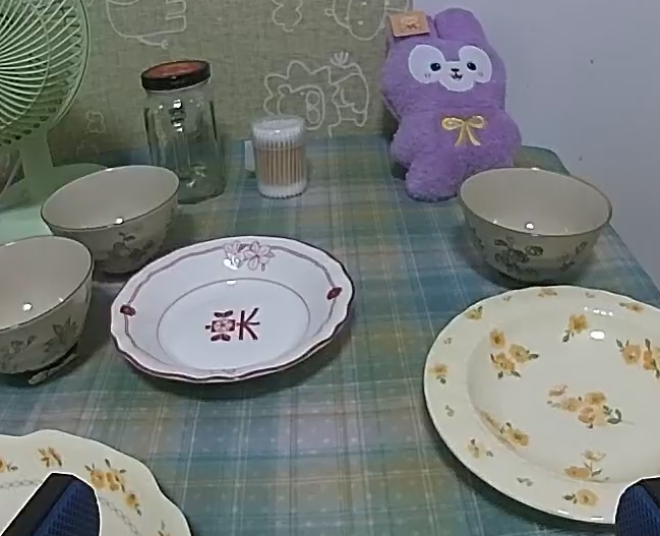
(1) What is the distance between the camera and the surface at (565, 396)? Reply in plain English.
Solution: The surface at (565, 396) is at a depth of 37.8 cm.
(2) Quick one: depth of the surface at (511, 219)? Reply in plain English.
Solution: The camera sees the surface at (511, 219) at a depth of 52.1 cm.
(3) Quick one: depth of the surface at (250, 49)? Reply in plain English.
Solution: The scene depth at the surface at (250, 49) is 69.8 cm.
(4) I'd like the distance from the camera to the surface at (226, 103). Reply in plain English.
Solution: Measured from the camera, the surface at (226, 103) is 73.2 cm away.
(5) Compute the depth difference, the surface at (653, 160) minus the surface at (630, 275). Reply in plain English.
Solution: Compared with the surface at (630, 275), the surface at (653, 160) is farther from the lens by 27.0 cm.
(6) How far from the surface at (565, 396) is the surface at (192, 323)? Reply in plain English.
Solution: Measured in 3D, the distance from the surface at (192, 323) to the surface at (565, 396) is 27.1 cm.
(7) What's the camera depth reading for the surface at (192, 323)? Reply in plain English.
Solution: The distance between the camera and the surface at (192, 323) comes out to 46.2 cm.
(8) What is the distance between the surface at (226, 103) and the surface at (250, 49), measured point to point? Reply in plain English.
Solution: Taking depth into account, the surface at (226, 103) and the surface at (250, 49) are 7.3 cm apart.
